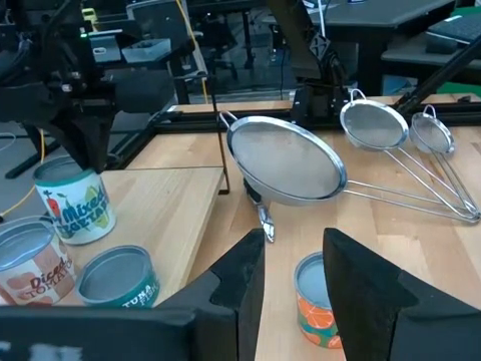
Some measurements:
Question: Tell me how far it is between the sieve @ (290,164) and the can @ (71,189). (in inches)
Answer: 11.2in

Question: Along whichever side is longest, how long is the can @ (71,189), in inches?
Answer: close to 3.9in

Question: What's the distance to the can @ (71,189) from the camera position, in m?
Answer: Roughly 0.336m.

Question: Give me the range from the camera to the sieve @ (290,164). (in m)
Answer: I'd say 0.484m.

